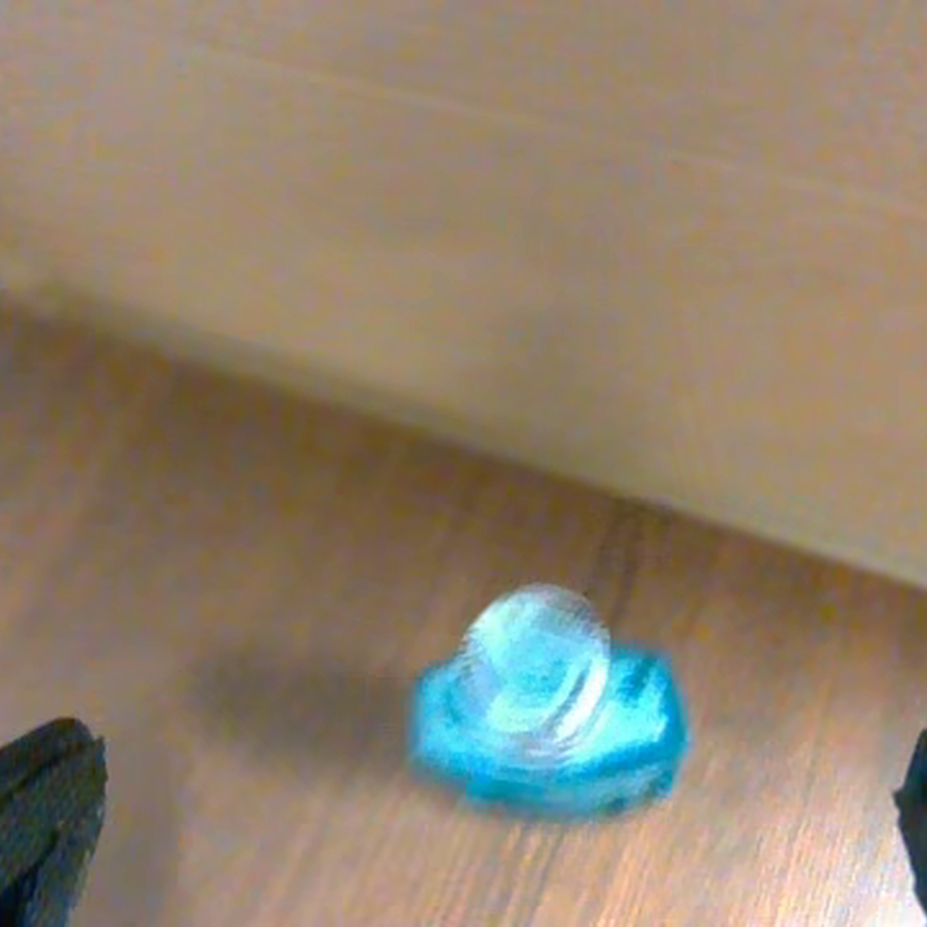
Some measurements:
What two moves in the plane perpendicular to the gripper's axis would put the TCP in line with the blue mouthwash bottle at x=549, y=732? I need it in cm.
1.4 to the right, 11.0 down
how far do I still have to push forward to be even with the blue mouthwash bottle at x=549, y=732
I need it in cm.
12.7
